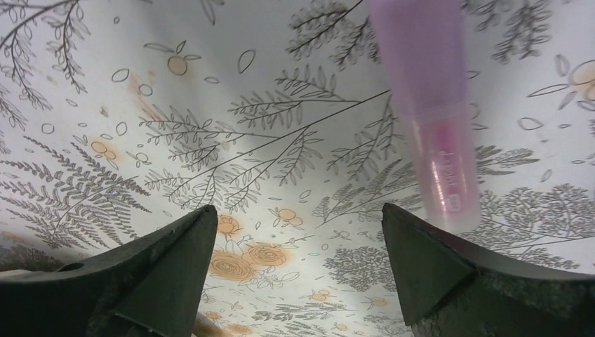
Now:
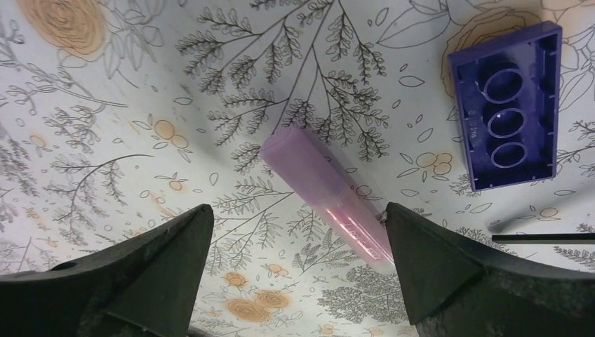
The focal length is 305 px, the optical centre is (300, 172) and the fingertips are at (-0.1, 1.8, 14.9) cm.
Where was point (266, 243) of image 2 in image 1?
[289, 178]
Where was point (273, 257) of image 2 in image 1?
[290, 199]
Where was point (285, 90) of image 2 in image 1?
out of view
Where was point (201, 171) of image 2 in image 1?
[229, 44]
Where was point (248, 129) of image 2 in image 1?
out of view
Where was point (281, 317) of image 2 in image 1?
[268, 277]
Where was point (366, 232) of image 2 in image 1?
[460, 170]
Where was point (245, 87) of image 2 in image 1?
out of view
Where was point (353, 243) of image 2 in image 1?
[429, 186]
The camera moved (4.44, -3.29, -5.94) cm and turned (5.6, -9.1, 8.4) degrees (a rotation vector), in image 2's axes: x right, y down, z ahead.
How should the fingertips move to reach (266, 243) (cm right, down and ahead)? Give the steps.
Same point in image 1: (289, 178)
Lens distortion: small
With the camera's turn undone = (289, 178) rotated by (-5.6, 9.1, -8.4) degrees = (341, 206)
Disparity in x = 341 - 266 = 75 px
Pixels from centre = 341 - 300 = 41 px
Depth = (focal length · move right - pixels from centre · move ahead) / disparity = (305 · 4.44 - 41 · (-5.94)) / 75 = (1354.2 - (-243.54)) / 75 = 1597.74 / 75 = 21.3 cm
Right of the camera = (x - centre x) · depth / focal length = (266 - 300) · 21.3 / 305 = -2.4 cm
Down from the camera = (y - centre y) · depth / focal length = (243 - 172) · 21.3 / 305 = 5.0 cm
From the fingertips = (right, down, depth) - fingertips = (-2.4, 5.0, 21.3) - (-0.1, 1.8, 14.9) = (-2.3, 3.2, 6.4) cm
Between the fingers? no
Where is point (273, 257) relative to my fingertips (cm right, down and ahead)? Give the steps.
Same point in image 1: (290, 199)
Lens distortion: small
With the camera's turn undone = (290, 199) rotated by (-5.6, 9.1, -8.4) degrees = (345, 227)
Disparity in x = 345 - 273 = 72 px
Pixels from centre = 345 - 300 = 45 px
Depth = (focal length · move right - pixels from centre · move ahead) / disparity = (305 · 4.44 - 45 · (-5.94)) / 72 = (1354.2 - (-267.3)) / 72 = 1621.5 / 72 = 22.5 cm
Right of the camera = (x - centre x) · depth / focal length = (273 - 300) · 22.5 / 305 = -2.0 cm
Down from the camera = (y - centre y) · depth / focal length = (257 - 172) · 22.5 / 305 = 6.3 cm
From the fingertips = (right, down, depth) - fingertips = (-2.0, 6.3, 22.5) - (-0.1, 1.8, 14.9) = (-1.9, 4.5, 7.6) cm
Between the fingers? no
